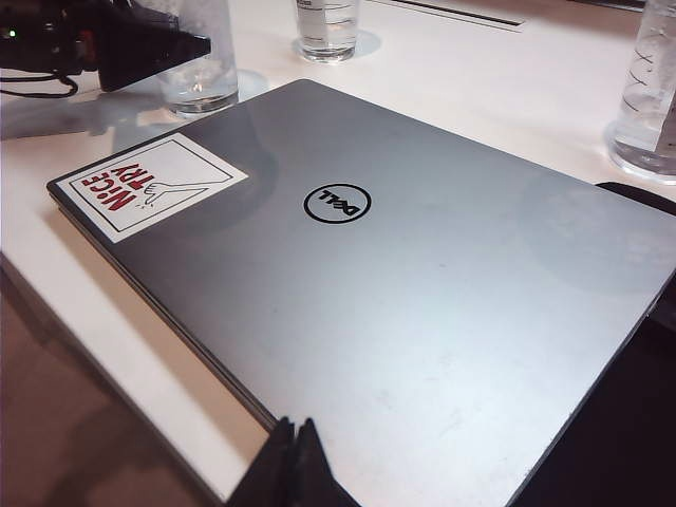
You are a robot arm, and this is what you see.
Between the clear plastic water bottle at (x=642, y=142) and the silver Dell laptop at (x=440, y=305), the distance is 20.2 cm.
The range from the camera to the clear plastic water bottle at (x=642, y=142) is 31.4 cm.
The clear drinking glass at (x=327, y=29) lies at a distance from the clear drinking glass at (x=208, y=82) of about 14.4 cm.
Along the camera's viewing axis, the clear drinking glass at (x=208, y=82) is 40.7 cm out.
